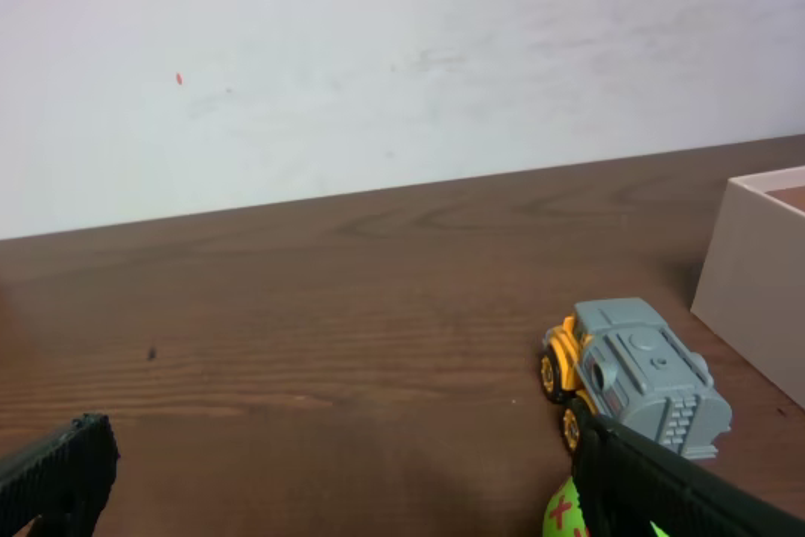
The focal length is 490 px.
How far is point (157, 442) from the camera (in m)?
0.316
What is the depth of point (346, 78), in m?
0.531
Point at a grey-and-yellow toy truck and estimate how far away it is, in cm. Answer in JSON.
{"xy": [622, 372], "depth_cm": 22.6}
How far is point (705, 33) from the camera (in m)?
0.500
